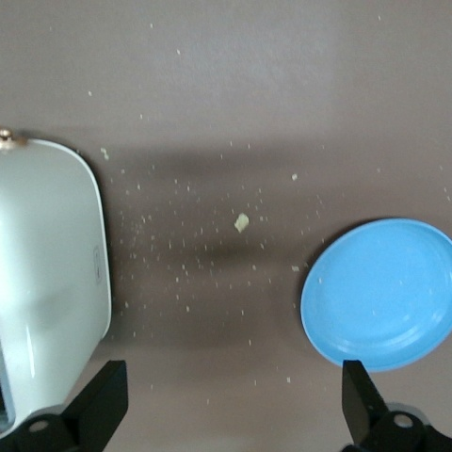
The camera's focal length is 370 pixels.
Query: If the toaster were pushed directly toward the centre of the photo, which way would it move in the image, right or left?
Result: Right.
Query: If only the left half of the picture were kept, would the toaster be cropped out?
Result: No.
